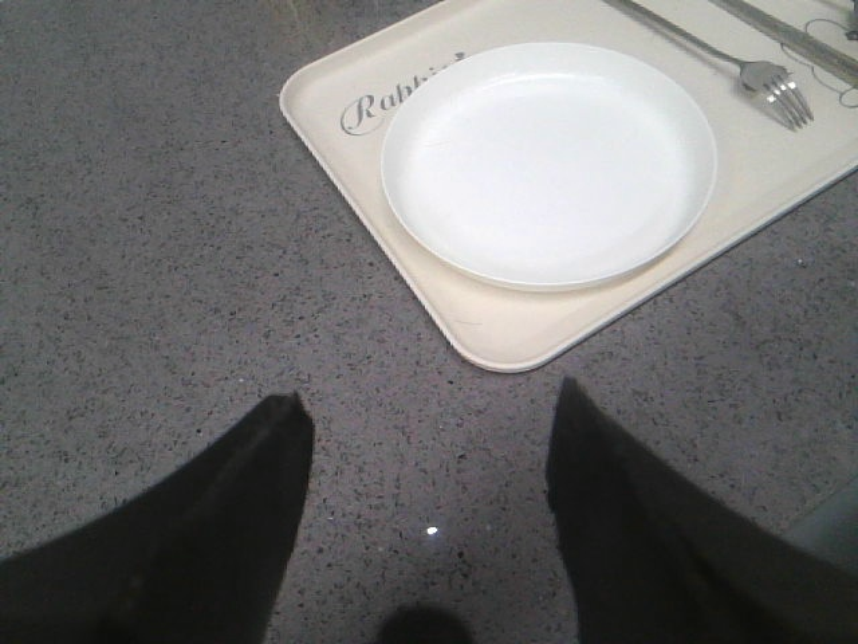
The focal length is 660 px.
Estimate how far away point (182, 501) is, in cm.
8.1
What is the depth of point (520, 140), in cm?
39.7
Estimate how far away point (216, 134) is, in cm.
43.5
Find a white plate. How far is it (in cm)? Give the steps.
Position in the image: (546, 167)
Edge pixels: (382, 166), (715, 166)
Span in pixels = 715 - 382 = 333 px
Physical span ≈ 18.2 cm
Distance from the camera = focal length · physical span / span in pixels = 660 · 18.2 / 333 = 36.1 cm
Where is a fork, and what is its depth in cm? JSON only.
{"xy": [764, 77], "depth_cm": 40.2}
